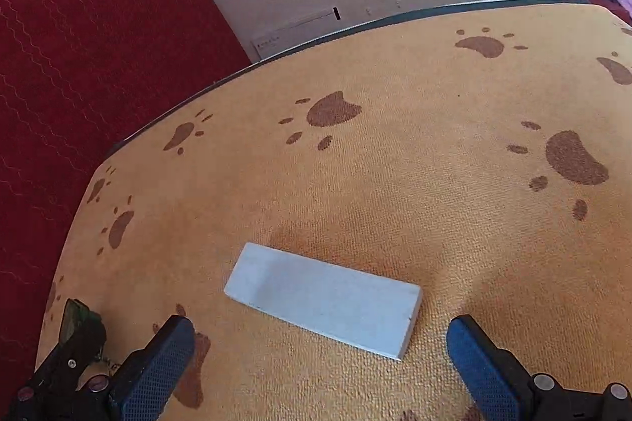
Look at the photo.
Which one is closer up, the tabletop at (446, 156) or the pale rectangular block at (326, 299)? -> pale rectangular block
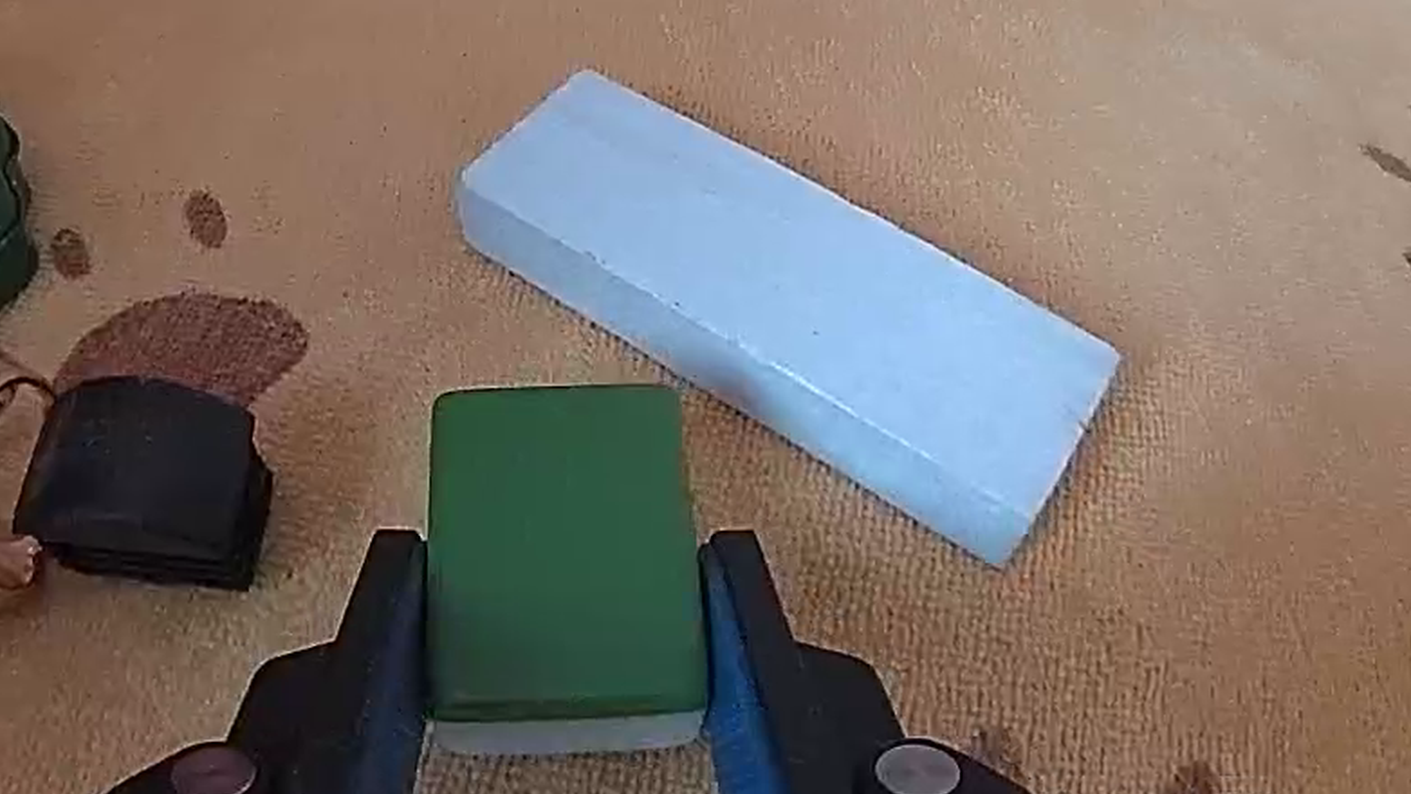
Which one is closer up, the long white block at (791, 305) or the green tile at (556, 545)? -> green tile
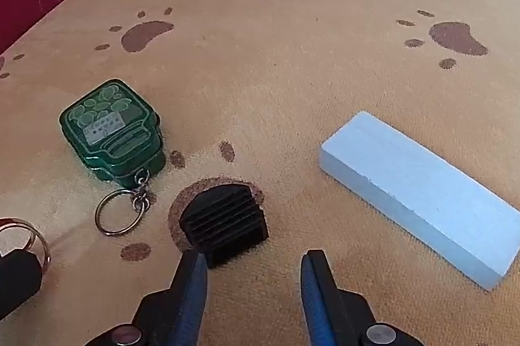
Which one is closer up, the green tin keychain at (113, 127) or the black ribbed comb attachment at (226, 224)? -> black ribbed comb attachment
